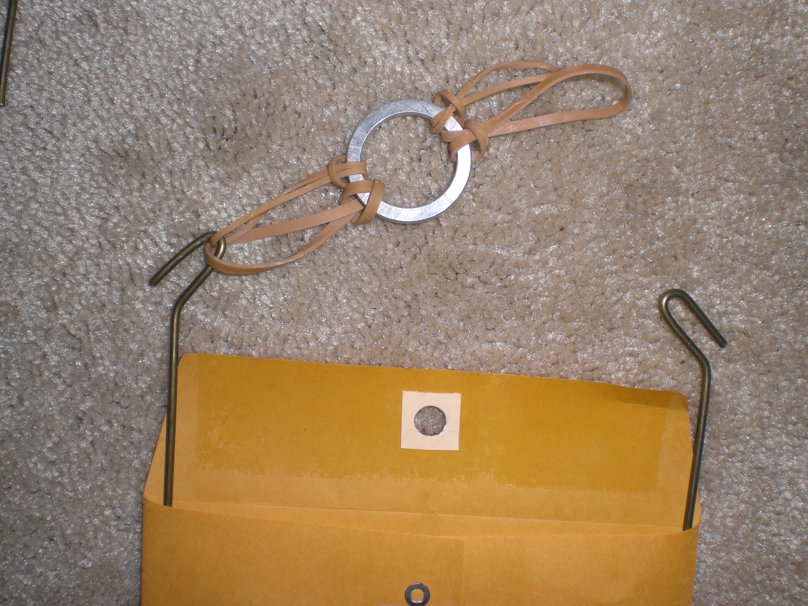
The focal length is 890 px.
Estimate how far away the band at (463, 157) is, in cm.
25.6
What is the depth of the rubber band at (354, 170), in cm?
25.6
